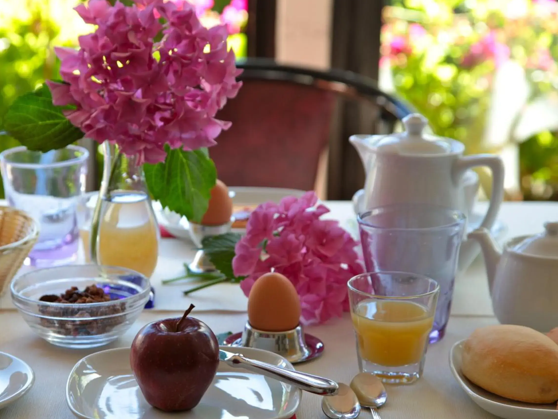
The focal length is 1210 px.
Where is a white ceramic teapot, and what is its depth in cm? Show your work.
Position in the image: (423, 170)
Endpoints: (351, 142), (503, 188)
Size in pixels = √((503 − 351)² + (188 − 142)²) = 159 px
Real size ≈ 16.8 cm
Depth = focal length × real size ÷ size in pixels = 1210 × 16.8 ÷ 159 = 127.8 cm
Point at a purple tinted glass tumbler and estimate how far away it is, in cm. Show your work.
Position in the image: (416, 246)
Endpoints: (380, 208), (452, 295)
Size in pixels = √((452 − 380)² + (295 − 208)²) = 113 px
Real size ≈ 11.2 cm
Depth = focal length × real size ÷ size in pixels = 1210 × 11.2 ÷ 113 = 119.9 cm
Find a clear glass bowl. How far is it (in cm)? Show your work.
Position in the image: (81, 315)
Endpoints: (14, 303), (147, 300)
Size in pixels = √((147 − 14)² + (303 − 300)²) = 133 px
Real size ≈ 12.9 cm
Depth = focal length × real size ÷ size in pixels = 1210 × 12.9 ÷ 133 = 117.4 cm
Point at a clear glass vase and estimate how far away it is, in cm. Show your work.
Position in the image: (124, 217)
Endpoints: (116, 146), (129, 267)
Size in pixels = √((129 − 116)² + (267 − 146)²) = 122 px
Real size ≈ 13.1 cm
Depth = focal length × real size ÷ size in pixels = 1210 × 13.1 ÷ 122 = 129.9 cm
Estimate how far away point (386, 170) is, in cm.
128.6
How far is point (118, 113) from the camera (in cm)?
119.5
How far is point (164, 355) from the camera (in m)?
1.018
